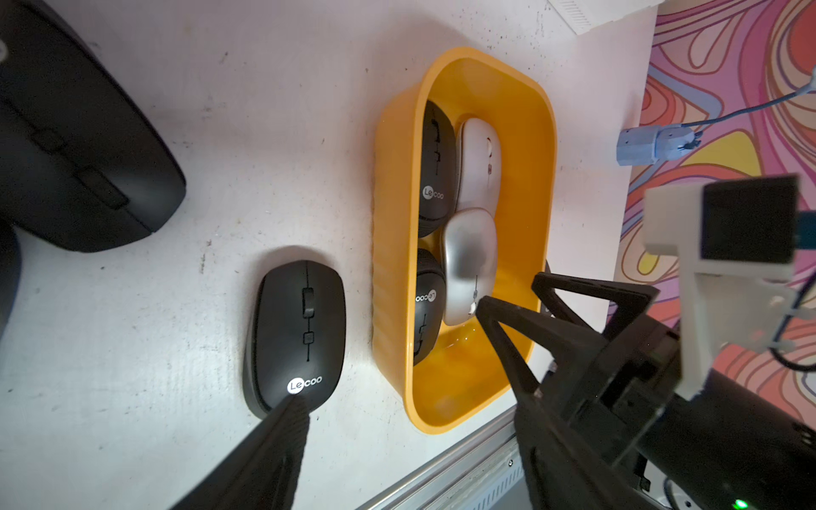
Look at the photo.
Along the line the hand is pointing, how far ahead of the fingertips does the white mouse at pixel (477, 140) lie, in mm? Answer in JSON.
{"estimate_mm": 196}

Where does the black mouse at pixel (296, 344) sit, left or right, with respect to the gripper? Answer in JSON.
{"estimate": "left"}

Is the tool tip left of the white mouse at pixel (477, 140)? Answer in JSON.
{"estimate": true}

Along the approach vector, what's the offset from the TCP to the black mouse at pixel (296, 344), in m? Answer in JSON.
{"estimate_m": 0.064}

